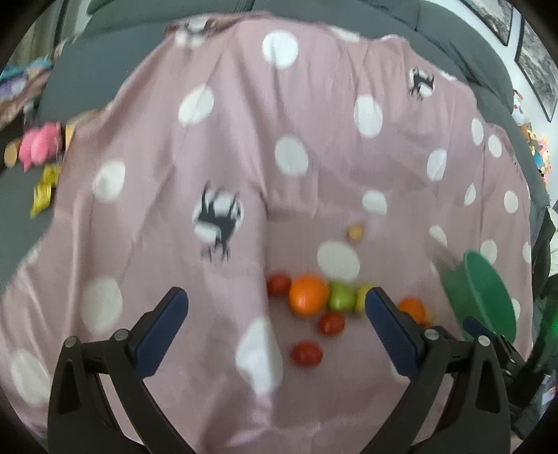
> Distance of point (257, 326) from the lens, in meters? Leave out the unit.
0.179
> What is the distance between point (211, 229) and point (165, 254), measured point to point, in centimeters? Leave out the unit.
6.7
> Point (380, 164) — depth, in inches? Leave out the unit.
14.4
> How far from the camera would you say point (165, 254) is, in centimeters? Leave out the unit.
23.0
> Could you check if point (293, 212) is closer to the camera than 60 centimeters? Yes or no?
Yes.
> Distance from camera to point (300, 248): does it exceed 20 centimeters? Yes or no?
Yes.
